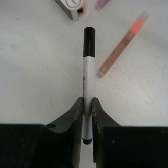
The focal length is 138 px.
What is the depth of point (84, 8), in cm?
20.5
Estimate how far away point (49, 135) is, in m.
0.043
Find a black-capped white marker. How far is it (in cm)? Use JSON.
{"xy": [88, 70], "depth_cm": 13.5}
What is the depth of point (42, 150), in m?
0.040
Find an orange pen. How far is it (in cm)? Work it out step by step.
Pixel: (122, 43)
Endpoints: (99, 76), (147, 12)
Apparent size = sqrt((147 - 99)^2 + (76 - 12)^2) = 80 px
Real size: about 12.6 cm
Depth = focal length * real size / apparent size = 138 * 12.6 / 80 = 21.7 cm
